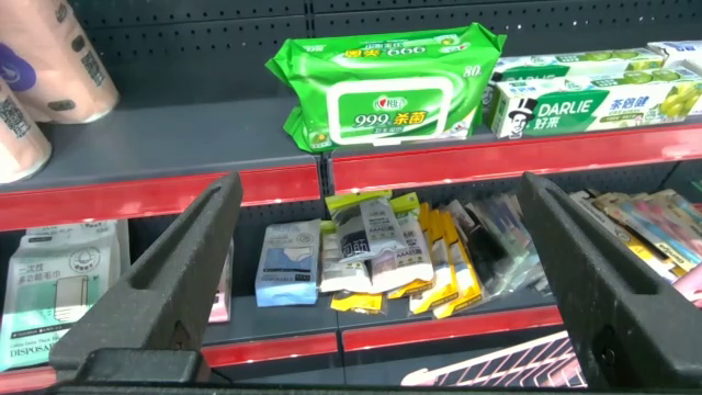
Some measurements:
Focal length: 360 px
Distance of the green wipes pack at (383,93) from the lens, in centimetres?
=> ~32.6 cm
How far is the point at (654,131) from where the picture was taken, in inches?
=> ~16.7 in
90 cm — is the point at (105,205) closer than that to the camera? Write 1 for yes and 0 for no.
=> 1
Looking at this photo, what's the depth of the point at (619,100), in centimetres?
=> ~39.8 cm
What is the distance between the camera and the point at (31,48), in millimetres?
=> ~367 mm
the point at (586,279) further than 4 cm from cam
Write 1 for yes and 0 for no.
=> 1
